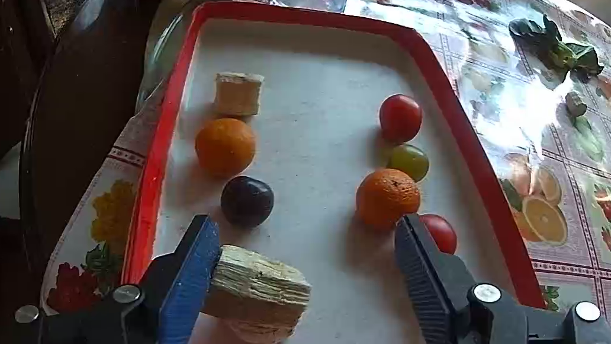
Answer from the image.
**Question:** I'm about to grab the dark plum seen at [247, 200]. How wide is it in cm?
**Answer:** approx. 2.7 centimeters

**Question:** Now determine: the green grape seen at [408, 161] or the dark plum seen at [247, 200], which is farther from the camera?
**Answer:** the green grape

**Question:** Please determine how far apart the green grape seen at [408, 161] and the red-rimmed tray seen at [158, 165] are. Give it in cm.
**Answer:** approx. 14.7 centimeters

